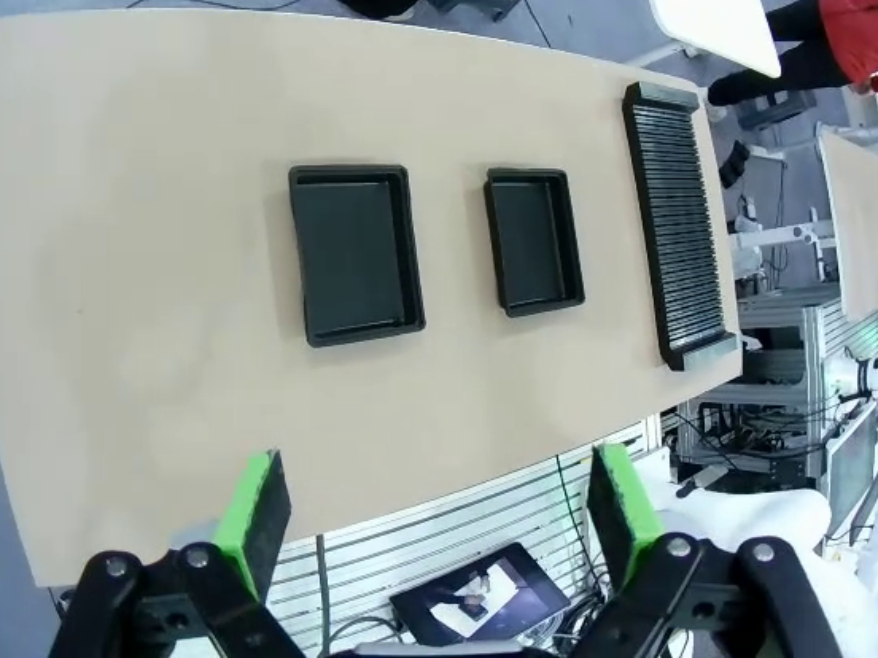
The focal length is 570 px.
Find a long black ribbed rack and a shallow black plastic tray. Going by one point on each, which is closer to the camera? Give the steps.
Long black ribbed rack: pixel (694, 336), depth ≈ 92.0 cm
Shallow black plastic tray: pixel (350, 209), depth ≈ 63.7 cm
Depths: 63.7 < 92.0
Closer: shallow black plastic tray
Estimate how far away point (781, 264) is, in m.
2.813
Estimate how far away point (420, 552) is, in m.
0.805
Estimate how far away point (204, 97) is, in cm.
55.7
